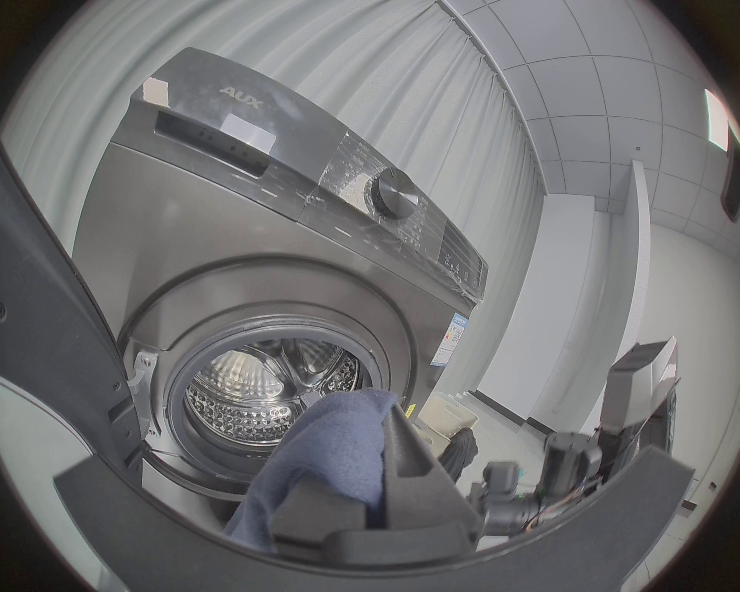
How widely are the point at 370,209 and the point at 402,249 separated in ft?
0.217

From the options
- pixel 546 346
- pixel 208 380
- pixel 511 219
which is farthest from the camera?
pixel 546 346

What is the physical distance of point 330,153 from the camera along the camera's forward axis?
0.561 ft

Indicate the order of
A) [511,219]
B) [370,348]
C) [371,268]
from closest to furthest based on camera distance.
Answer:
[371,268] < [370,348] < [511,219]

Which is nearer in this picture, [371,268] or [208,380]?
[371,268]

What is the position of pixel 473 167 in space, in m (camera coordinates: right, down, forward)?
(0.668, -0.820, 1.064)

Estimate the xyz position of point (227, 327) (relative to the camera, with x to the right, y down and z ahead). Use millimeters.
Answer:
(-142, 32, 175)

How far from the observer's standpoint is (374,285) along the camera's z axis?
0.808 feet

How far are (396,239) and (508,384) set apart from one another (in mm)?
2436

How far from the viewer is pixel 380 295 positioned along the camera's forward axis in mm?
262

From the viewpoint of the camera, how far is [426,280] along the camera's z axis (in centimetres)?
28.9

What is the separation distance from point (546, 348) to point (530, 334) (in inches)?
9.58

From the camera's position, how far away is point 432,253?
0.272 meters

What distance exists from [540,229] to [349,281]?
2850 millimetres

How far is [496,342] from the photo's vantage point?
1.974 metres

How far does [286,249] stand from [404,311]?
0.180m

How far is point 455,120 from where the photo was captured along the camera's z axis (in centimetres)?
90.6

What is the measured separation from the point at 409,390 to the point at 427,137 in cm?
113.1

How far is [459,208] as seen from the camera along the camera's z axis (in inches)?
42.55

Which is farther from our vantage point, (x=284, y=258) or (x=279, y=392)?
(x=279, y=392)

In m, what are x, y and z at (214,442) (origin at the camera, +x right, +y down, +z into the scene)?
(-0.264, 0.251, 0.237)

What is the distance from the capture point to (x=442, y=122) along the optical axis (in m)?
0.865

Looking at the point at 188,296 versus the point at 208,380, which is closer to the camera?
the point at 188,296
